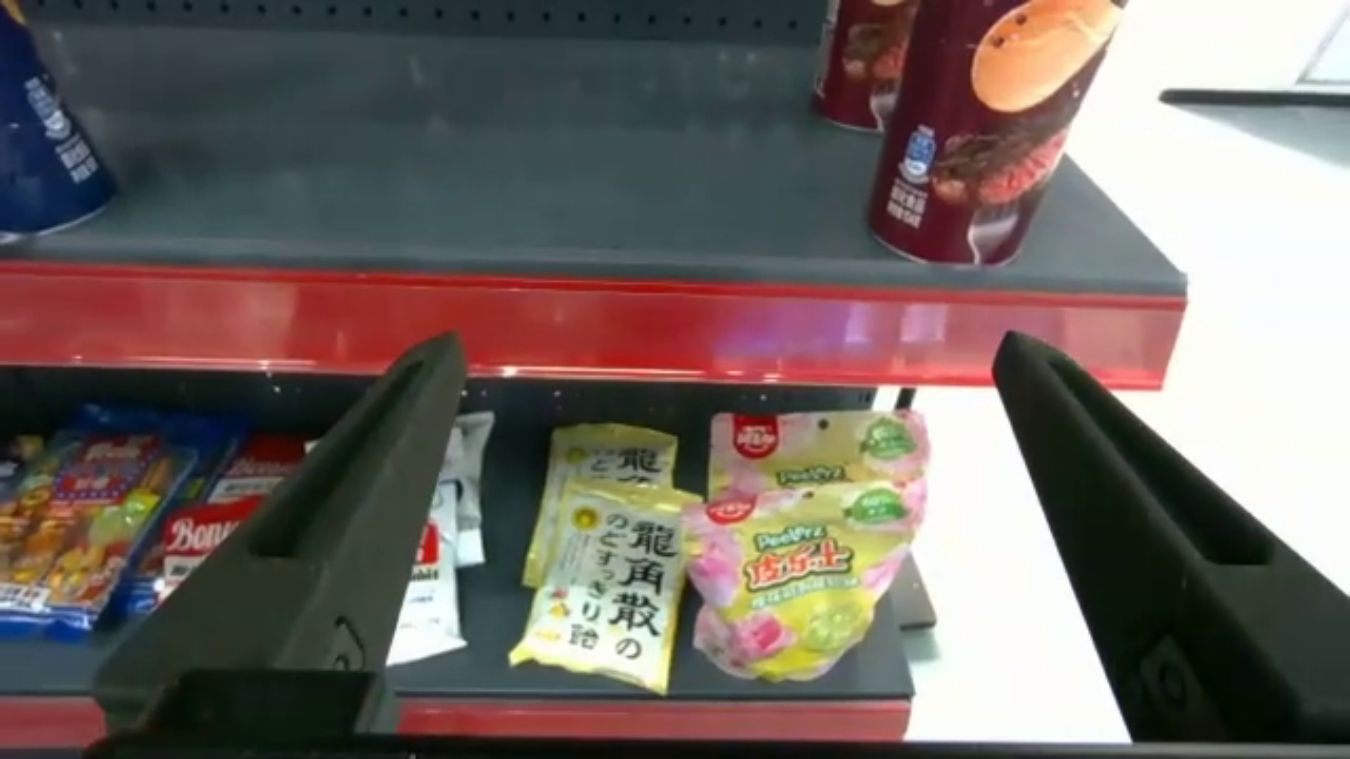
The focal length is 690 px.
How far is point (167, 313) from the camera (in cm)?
24.9
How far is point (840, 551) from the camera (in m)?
0.51
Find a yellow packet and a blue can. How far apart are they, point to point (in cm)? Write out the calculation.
Yellow packet: at (606, 597), depth ≈ 59.9 cm
Blue can: at (58, 188), depth ≈ 25.7 cm
Offset in the image plane ≈ 31.4 cm
Depth offset = 59.9 − 25.7 = 34.2 cm
Distance = √(offset in the image plane² + depth offset²) = √(31.4² + 34.2²) = 46.4 cm
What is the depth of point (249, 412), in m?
0.74
